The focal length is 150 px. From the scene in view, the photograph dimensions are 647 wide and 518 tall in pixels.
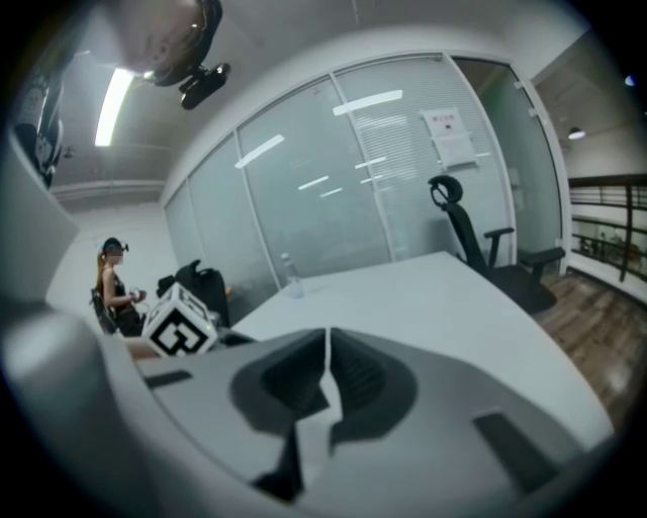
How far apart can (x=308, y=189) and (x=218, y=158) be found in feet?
4.132

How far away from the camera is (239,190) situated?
53.52 inches

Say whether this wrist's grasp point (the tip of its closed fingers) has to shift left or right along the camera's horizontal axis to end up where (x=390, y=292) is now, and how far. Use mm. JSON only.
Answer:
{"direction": "right", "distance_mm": 243}

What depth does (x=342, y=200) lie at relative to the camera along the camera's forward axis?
111.3 centimetres

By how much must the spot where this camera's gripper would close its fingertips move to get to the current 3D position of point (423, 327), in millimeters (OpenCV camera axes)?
(245, 125, 214)

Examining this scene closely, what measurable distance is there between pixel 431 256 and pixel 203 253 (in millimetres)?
2495

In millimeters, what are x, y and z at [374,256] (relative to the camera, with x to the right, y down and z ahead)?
(365, 7, 1142)

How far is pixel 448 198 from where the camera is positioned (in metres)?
0.659

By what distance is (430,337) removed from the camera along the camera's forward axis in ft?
0.928

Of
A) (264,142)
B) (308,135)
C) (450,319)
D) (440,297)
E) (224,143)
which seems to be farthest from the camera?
(224,143)

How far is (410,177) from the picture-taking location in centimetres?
93.1

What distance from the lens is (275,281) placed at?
1.481 metres

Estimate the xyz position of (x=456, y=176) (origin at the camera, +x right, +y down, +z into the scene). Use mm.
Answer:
(930, -570, 824)

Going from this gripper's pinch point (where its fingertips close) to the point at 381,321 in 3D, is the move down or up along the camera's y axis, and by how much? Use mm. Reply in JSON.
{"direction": "down", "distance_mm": 136}

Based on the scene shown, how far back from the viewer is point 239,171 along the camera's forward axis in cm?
131.0

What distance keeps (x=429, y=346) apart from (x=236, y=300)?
6.879 ft

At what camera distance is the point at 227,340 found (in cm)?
21.9

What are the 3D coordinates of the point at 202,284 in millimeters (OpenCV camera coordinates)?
(-747, 175, 753)

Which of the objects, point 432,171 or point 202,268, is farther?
point 202,268

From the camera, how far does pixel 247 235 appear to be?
1452 millimetres

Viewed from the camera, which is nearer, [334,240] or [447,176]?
[447,176]

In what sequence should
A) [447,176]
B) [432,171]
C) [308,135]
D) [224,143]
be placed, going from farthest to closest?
1. [224,143]
2. [308,135]
3. [432,171]
4. [447,176]

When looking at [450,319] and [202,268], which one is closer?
[450,319]

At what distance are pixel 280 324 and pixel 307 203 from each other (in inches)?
37.31

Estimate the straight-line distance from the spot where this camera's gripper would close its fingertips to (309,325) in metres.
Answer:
0.427

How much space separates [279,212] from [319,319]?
106.2 centimetres

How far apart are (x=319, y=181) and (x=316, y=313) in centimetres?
98.1
